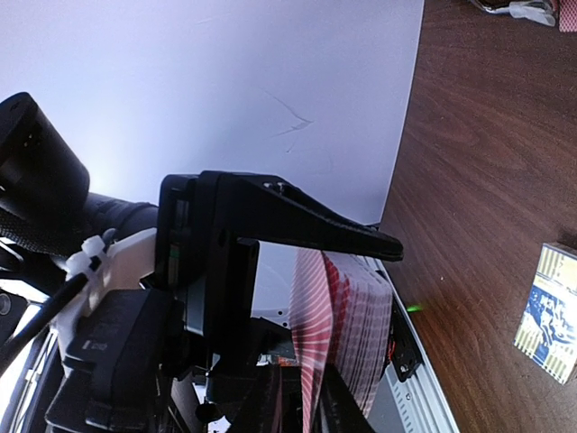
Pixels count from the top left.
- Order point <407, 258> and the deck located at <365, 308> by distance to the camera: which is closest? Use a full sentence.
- The nearer to the camera, of point <407, 258> and the deck located at <365, 308>, is the deck located at <365, 308>.
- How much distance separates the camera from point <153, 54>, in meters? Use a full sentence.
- The z-distance from the camera to point <153, 54> is 0.406 meters.
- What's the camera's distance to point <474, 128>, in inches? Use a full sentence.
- Measured from the camera, point <474, 128> is 11.2 inches away.
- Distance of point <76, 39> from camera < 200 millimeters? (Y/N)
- N
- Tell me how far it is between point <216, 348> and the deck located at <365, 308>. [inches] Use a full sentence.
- Point <216, 348> and the deck located at <365, 308> sit about 3.5 inches from each other.
